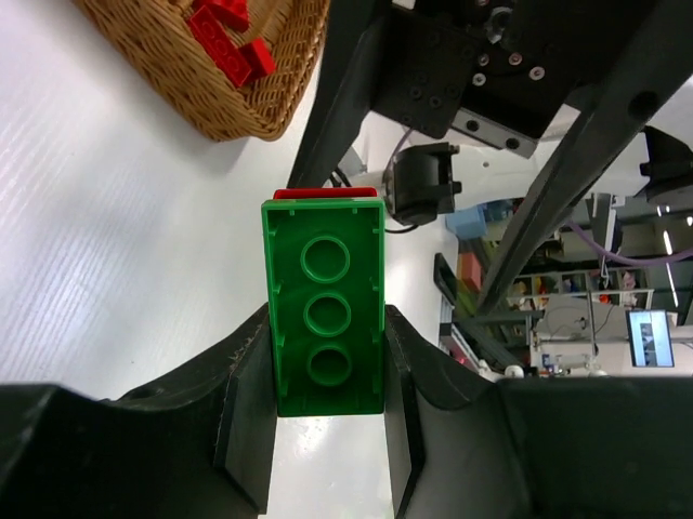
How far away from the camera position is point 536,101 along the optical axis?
0.176m

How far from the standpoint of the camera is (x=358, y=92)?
166 millimetres

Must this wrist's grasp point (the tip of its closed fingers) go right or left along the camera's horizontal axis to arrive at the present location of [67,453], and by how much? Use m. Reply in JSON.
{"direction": "left", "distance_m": 0.020}

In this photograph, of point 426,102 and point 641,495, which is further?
point 426,102

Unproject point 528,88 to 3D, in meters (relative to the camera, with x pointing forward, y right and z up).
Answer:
(0.173, 0.073, 0.071)

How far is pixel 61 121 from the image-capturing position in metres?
0.271

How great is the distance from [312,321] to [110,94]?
280 millimetres

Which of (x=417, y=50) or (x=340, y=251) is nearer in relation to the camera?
(x=340, y=251)

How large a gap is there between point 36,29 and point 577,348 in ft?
10.280

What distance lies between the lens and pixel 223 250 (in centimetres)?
38.8

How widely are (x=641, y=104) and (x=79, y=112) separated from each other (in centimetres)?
31.6

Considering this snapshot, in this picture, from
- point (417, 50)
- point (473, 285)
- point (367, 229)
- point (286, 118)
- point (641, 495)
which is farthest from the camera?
point (473, 285)

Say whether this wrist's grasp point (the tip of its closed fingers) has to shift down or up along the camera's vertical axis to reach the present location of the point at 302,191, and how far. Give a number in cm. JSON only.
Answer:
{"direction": "up", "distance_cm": 3.9}

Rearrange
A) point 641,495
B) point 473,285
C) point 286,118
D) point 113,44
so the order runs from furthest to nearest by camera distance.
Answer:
point 473,285 → point 286,118 → point 113,44 → point 641,495

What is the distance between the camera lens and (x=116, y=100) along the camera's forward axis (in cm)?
30.7

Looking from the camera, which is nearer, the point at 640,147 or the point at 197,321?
the point at 197,321

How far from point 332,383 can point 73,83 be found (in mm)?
285

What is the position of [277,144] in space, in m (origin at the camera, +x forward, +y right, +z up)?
(0.478, -0.082, 0.131)

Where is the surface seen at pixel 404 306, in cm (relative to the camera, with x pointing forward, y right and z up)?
(74.8, 9.5, -8.2)

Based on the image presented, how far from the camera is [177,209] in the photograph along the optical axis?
34.7 centimetres

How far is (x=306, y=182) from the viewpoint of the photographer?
6.14 inches

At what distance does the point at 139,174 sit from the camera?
0.318 metres

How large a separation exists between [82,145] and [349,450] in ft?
1.459

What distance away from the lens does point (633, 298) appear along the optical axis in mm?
4265

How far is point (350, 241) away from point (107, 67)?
289 millimetres

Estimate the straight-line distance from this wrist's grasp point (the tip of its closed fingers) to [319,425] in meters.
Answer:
0.379

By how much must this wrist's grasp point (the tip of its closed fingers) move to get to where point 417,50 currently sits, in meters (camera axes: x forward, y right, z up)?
(0.024, 0.034, 0.105)
